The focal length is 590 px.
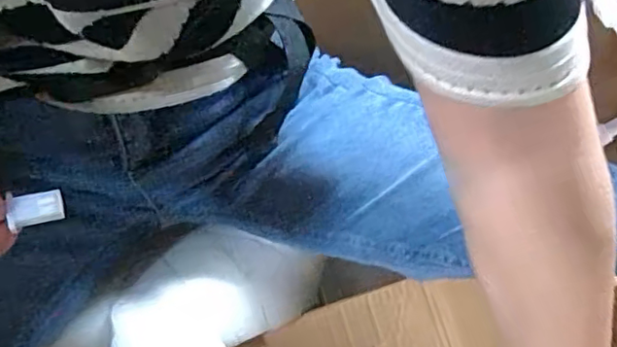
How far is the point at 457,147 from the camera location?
26.9cm

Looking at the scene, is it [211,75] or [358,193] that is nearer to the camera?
[211,75]

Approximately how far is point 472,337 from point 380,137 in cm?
20.1

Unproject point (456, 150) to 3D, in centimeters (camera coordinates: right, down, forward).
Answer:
(6.8, -1.1, 27.0)

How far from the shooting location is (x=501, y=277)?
0.920 ft

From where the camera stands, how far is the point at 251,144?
17.10 inches

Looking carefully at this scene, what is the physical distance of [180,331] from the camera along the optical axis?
44.8 cm

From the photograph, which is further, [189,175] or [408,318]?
[408,318]

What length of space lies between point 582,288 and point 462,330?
0.855 feet

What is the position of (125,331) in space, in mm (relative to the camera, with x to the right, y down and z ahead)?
(-137, 119, 443)

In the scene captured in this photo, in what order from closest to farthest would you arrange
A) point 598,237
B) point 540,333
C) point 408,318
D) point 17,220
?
point 17,220
point 598,237
point 540,333
point 408,318

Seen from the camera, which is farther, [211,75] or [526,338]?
[211,75]

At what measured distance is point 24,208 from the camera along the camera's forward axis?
0.740 feet

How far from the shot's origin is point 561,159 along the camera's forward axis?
247mm

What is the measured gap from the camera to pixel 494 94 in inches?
8.99

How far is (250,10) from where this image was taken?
13.71 inches

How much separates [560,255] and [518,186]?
35mm

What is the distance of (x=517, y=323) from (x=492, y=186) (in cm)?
7.3

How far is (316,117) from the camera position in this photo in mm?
446

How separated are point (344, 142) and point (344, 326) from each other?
0.552 feet

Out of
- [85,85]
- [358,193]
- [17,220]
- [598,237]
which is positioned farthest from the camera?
[358,193]

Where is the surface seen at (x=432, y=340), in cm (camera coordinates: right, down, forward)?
(10.7, 14.4, 50.9)

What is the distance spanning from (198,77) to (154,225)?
13.9 centimetres
